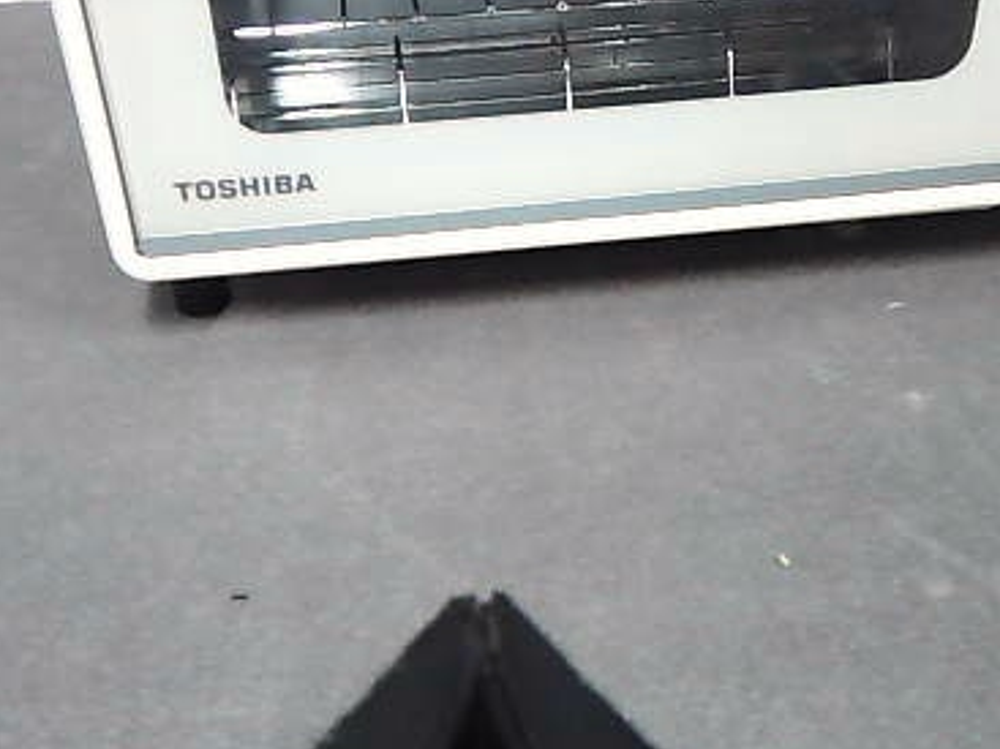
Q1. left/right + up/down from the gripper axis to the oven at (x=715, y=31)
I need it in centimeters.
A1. right by 6.9 and up by 4.1

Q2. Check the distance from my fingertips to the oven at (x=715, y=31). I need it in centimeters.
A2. 28.6

